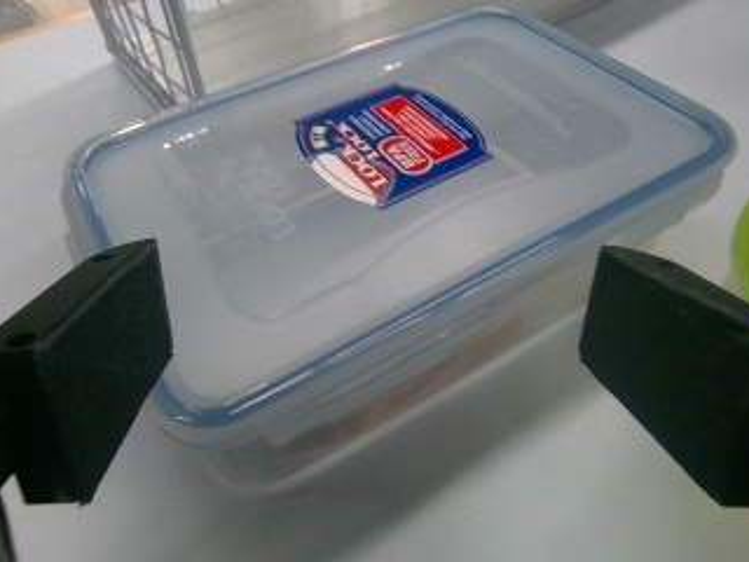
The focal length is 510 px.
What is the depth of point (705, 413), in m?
0.075
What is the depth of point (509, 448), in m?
0.168
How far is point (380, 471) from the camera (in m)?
0.165
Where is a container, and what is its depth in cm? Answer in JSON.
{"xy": [380, 200], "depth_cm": 15.0}
